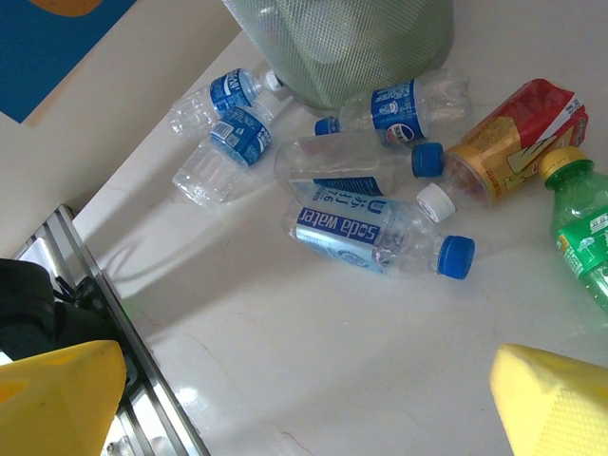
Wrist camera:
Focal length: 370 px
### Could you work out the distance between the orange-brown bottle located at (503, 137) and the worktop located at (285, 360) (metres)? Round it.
0.26 meters.

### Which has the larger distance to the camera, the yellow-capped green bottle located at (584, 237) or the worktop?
The worktop.

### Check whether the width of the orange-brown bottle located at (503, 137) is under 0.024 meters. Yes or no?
No.

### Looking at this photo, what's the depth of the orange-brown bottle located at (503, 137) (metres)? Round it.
0.28 meters.

